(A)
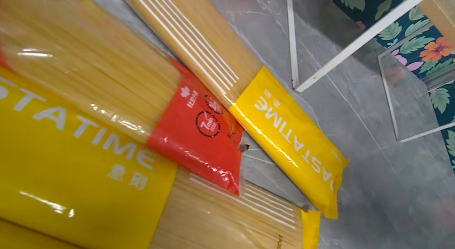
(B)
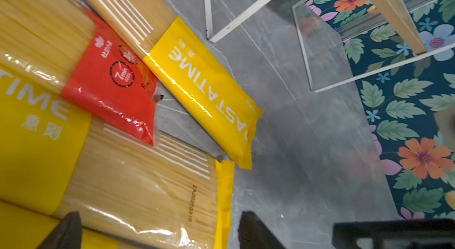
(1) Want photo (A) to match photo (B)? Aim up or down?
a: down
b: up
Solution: a
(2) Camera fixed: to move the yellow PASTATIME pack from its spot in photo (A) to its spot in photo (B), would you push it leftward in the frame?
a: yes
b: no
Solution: a
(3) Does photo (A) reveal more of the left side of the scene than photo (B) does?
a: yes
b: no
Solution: a
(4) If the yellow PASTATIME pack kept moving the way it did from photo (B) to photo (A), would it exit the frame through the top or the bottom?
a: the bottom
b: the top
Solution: a
